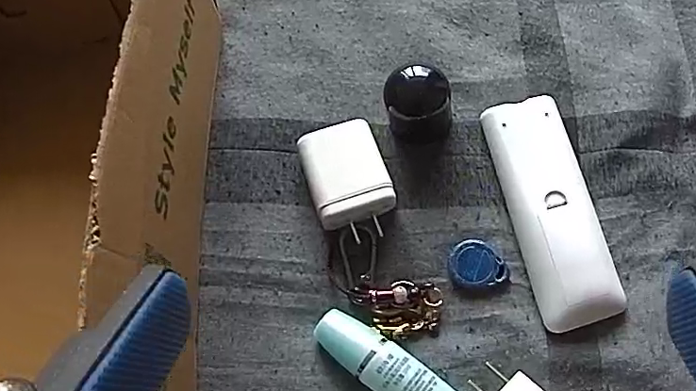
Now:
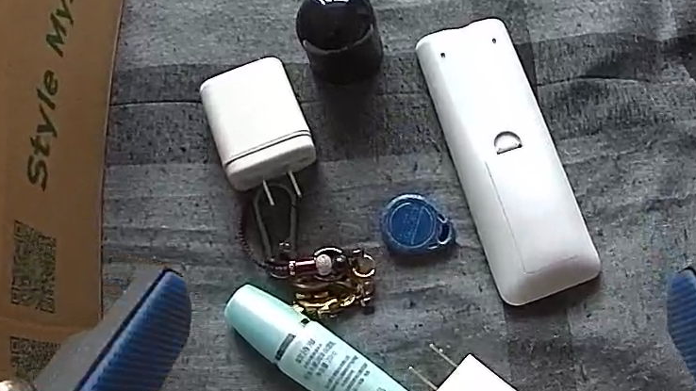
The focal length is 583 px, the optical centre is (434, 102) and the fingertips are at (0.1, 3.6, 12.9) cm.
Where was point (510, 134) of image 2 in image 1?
[557, 193]
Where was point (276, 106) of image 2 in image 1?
[364, 162]
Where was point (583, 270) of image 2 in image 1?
[612, 306]
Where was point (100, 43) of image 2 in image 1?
[203, 94]
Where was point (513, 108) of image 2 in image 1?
[560, 172]
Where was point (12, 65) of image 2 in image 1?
[147, 111]
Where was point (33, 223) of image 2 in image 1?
[157, 247]
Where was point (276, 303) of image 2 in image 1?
[359, 325]
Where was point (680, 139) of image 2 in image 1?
out of view
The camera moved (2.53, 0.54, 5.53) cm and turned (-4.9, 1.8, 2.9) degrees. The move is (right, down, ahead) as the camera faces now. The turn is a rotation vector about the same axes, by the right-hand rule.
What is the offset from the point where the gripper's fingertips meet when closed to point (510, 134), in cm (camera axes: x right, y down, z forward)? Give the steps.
In image 1: (557, 193)
Lens distortion: too large to triangulate
Depth by eye ≈ 25.8 cm
Right of the camera = (x - centre x) × depth / focal length = (510 - 434) × 25.8 / 583 = 3.4 cm
Down from the camera = (y - centre y) × depth / focal length = (134 - 102) × 25.8 / 583 = 1.4 cm
From the fingertips = (right, down, depth) - fingertips = (3.4, 1.4, 25.8) - (0.1, 3.6, 12.9) = (3.3, -2.2, 12.9) cm
Would closing now pinch that exact spot? no
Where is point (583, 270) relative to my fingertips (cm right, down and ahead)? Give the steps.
In image 1: (612, 306)
Lens distortion: too large to triangulate
Depth by eye ≈ 23.7 cm
Right of the camera ≈ 6.4 cm
Down from the camera ≈ 7.2 cm
From the fingertips = (right, down, depth) - fingertips = (6.4, 7.2, 23.7) - (0.1, 3.6, 12.9) = (6.3, 3.6, 10.8) cm
Would closing now pinch that exact spot? no
